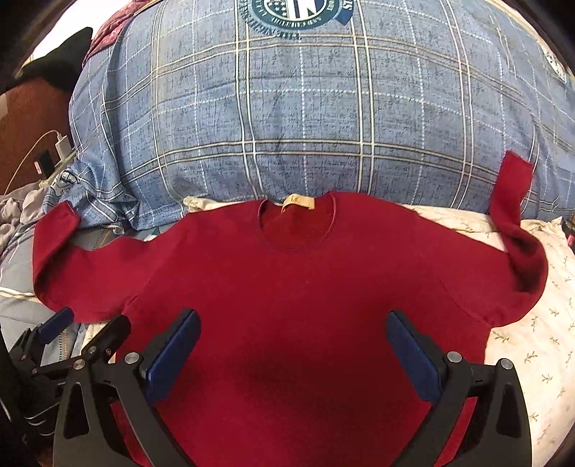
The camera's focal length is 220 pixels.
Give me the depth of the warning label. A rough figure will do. not visible
Point to a big blue plaid pillow. [287, 107]
Compute the depth of the red long-sleeved shirt at [287, 287] in camera coordinates. A rough figure will do. 19 centimetres
farther from camera: the spot at pixel [263, 392] or the tan label? the tan label
